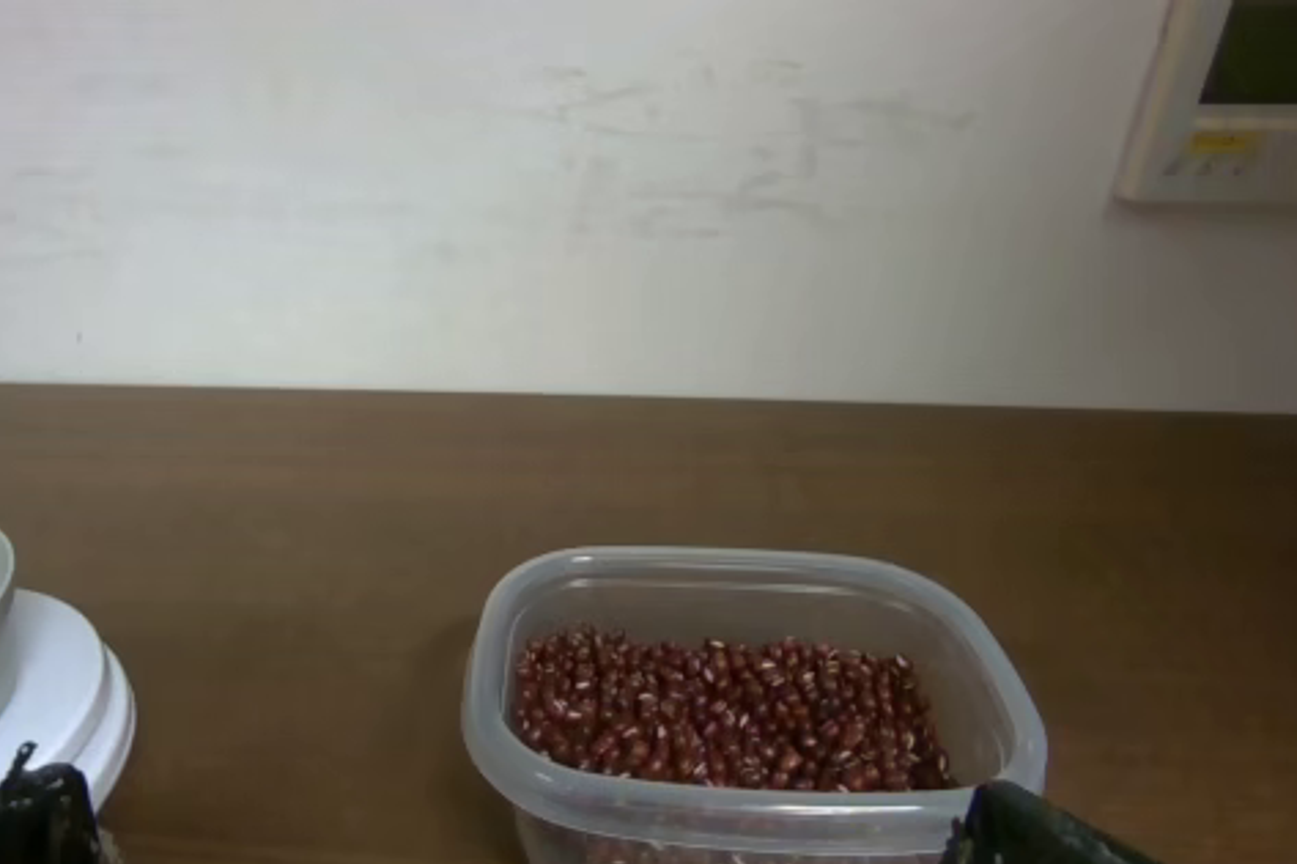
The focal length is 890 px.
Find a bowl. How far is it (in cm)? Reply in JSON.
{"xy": [656, 851], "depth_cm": 23.7}
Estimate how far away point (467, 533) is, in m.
0.469
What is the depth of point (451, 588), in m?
0.424
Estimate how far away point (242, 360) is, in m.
0.628
